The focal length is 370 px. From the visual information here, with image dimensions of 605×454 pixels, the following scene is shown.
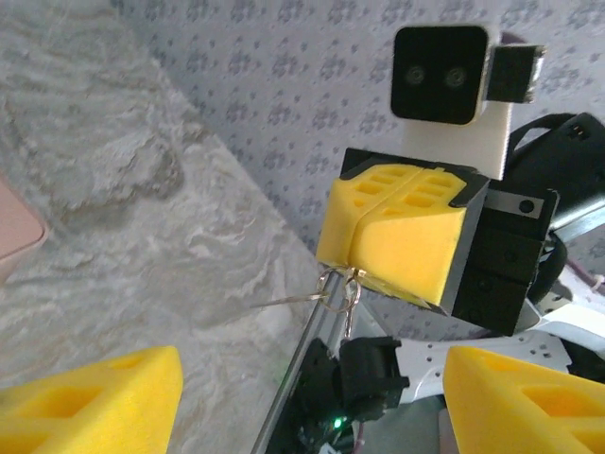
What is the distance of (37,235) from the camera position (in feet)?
0.868

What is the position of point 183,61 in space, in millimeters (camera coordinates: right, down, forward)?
(-215, -305, 678)

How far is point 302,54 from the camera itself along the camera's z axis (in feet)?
2.017

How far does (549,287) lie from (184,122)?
0.558 metres

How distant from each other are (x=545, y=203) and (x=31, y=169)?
1.451 ft

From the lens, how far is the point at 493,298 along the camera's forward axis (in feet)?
0.460

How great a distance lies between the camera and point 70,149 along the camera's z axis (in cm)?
42.4

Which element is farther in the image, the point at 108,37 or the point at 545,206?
the point at 108,37

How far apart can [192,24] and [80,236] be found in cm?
45.6

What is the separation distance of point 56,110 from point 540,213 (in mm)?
501

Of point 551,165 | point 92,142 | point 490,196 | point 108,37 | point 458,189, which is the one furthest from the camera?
point 108,37

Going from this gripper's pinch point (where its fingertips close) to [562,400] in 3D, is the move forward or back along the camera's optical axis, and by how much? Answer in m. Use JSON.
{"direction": "back", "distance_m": 0.023}

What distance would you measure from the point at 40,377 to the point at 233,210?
0.349 m

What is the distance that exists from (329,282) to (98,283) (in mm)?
431

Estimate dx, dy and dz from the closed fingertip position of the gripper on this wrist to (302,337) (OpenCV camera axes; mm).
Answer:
(2, 135, 477)

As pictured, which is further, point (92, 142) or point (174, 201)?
point (174, 201)

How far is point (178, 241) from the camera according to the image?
478mm

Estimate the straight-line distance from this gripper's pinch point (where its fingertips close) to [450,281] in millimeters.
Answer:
58

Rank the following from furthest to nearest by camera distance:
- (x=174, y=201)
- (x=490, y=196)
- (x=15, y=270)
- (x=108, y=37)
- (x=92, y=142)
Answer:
(x=108, y=37) → (x=174, y=201) → (x=92, y=142) → (x=15, y=270) → (x=490, y=196)

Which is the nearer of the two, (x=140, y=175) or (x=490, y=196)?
(x=490, y=196)

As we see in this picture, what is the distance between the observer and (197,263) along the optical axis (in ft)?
1.597

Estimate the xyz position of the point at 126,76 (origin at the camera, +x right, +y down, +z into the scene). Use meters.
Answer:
(-0.265, -0.229, 0.559)

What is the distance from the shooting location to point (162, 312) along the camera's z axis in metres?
0.410

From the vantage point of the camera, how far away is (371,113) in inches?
24.39

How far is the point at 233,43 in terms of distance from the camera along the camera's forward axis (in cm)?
64.1

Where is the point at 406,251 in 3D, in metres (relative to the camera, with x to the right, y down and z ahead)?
(0.029, 0.006, 0.099)

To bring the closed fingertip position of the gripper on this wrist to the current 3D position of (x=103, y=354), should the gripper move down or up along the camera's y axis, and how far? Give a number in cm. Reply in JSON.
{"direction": "down", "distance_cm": 8.3}
